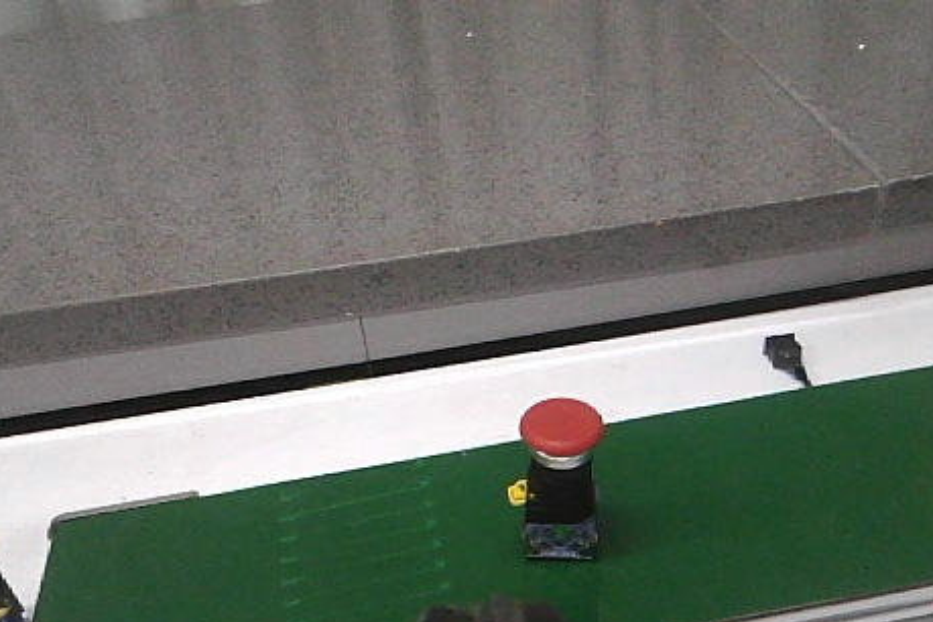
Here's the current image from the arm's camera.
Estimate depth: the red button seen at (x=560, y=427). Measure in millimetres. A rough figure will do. ~442 millimeters
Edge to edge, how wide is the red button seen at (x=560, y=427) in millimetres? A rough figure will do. ~36 millimeters
